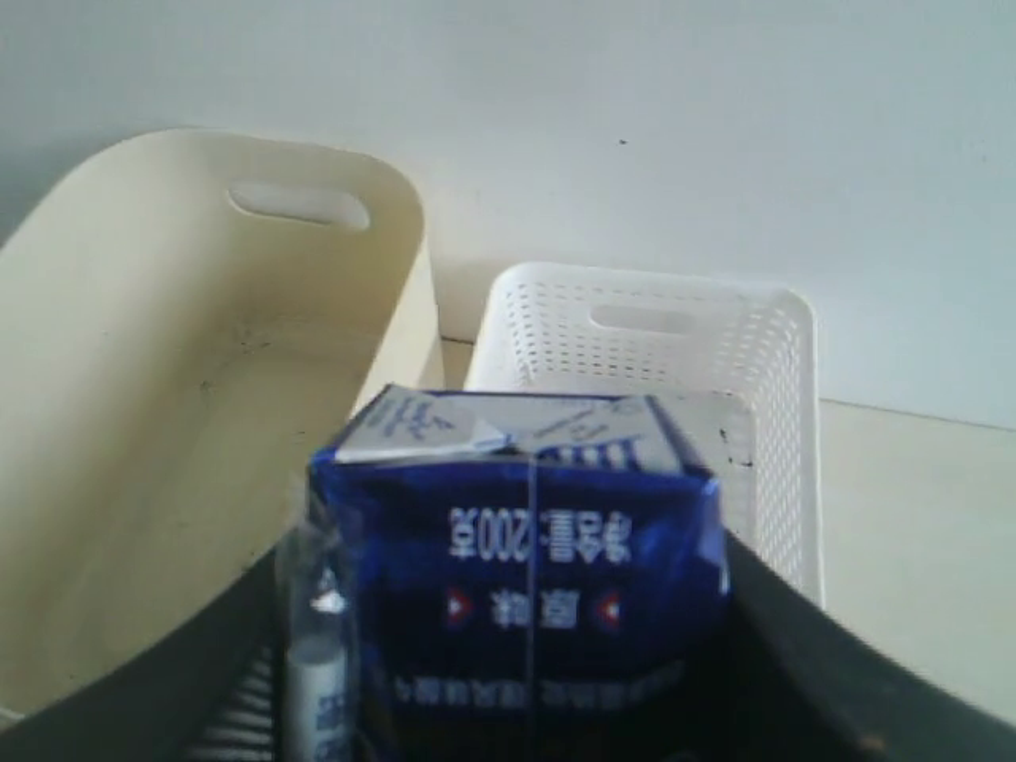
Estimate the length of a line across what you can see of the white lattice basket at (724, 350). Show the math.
Real span ~ 15.8 cm
Edges: (513, 268), (816, 454)
Span in pixels = sqrt((816 - 513)**2 + (454 - 268)**2) = 356 px
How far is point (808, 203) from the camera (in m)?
0.314
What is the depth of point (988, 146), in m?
0.272
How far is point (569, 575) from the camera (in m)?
0.080
